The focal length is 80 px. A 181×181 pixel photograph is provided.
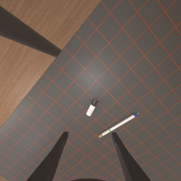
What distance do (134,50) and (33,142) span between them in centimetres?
41.1

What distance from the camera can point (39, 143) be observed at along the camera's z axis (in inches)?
10.20

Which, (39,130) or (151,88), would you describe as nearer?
(151,88)

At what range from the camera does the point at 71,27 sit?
856mm

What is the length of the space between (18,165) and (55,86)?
344mm

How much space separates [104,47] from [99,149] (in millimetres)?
315

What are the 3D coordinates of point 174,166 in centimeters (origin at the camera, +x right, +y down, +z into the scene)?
(29.9, 27.1, 27.5)

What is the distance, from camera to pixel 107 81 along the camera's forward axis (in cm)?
20.7

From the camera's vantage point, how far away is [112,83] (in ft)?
0.680

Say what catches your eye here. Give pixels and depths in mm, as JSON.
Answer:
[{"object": "battery", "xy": [92, 107], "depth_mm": 209}, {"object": "pen", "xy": [117, 125], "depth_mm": 230}]

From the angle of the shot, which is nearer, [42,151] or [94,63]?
[94,63]

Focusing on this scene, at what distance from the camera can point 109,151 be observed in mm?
263

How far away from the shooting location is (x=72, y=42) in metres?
0.185

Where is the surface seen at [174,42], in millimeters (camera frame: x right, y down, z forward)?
(196, -113, 183)

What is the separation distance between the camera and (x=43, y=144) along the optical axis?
0.854 feet

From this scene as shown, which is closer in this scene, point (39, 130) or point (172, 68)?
point (172, 68)

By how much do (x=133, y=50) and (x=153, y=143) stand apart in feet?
0.969

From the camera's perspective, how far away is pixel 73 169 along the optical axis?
0.937 feet
